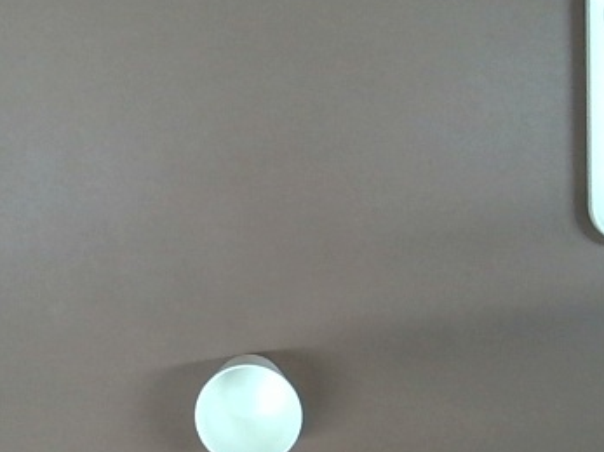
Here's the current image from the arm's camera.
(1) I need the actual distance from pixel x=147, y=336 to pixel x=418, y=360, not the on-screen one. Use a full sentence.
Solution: A straight line from pixel x=147, y=336 to pixel x=418, y=360 would be 227 mm long.
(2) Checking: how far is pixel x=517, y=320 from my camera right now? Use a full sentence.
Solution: Along the camera's viewing axis, pixel x=517, y=320 is 577 mm out.
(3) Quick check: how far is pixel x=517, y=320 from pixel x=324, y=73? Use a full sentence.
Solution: In the real scene, pixel x=517, y=320 and pixel x=324, y=73 are separated by 256 mm, point to point.
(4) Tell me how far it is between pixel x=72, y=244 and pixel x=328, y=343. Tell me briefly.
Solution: Straight-line distance, pixel x=72, y=244 to pixel x=328, y=343: 227 mm.
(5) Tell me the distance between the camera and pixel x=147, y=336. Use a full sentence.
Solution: Relative to the camera, pixel x=147, y=336 sits at a depth of 546 mm.
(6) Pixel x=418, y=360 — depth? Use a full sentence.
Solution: Pixel x=418, y=360 has a depth from the camera of 570 mm.
